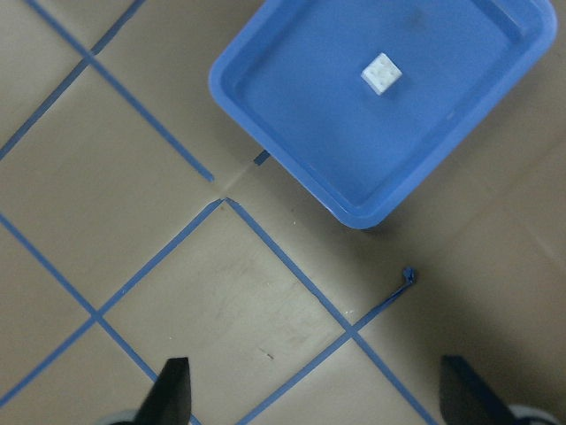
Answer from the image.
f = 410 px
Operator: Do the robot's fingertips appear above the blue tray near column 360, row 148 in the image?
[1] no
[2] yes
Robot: [1]
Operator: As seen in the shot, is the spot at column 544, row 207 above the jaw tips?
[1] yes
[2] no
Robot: [1]
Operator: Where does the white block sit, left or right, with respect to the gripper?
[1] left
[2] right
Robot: [2]
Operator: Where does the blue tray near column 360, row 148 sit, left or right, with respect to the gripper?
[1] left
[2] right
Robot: [2]
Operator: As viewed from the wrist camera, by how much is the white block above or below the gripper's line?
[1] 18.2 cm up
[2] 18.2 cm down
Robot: [1]
